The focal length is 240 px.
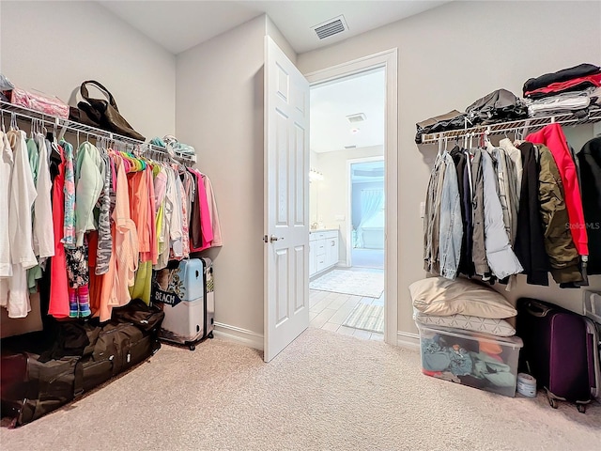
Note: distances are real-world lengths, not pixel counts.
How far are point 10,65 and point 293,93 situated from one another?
1.78m

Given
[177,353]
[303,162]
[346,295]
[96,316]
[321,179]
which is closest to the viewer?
[96,316]

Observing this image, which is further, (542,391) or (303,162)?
(303,162)

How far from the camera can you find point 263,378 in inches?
62.2

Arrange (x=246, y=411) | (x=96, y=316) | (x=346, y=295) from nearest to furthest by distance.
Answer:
(x=246, y=411)
(x=96, y=316)
(x=346, y=295)

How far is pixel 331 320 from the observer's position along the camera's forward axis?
8.33 ft

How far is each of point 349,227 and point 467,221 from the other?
409cm

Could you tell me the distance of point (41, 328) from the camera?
1585 millimetres

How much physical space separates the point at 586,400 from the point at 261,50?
3037 mm

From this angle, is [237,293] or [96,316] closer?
[96,316]

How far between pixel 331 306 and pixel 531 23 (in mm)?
2932

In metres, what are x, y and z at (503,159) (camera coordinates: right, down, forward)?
(1.14, -0.37, 1.37)

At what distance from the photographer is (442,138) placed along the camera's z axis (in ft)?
5.49

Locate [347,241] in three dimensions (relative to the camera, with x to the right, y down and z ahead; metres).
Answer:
(1.08, 0.35, 5.55)

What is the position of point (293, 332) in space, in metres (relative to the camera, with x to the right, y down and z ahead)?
(-0.06, 0.91, 2.09)

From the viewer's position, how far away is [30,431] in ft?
3.77

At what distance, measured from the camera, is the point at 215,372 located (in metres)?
1.63

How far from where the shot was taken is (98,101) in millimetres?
1605

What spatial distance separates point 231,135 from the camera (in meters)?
2.11

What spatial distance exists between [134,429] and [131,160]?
1.53 metres

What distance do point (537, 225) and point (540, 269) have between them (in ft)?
0.71

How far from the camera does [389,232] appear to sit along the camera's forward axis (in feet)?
6.64

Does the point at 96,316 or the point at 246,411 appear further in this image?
the point at 96,316
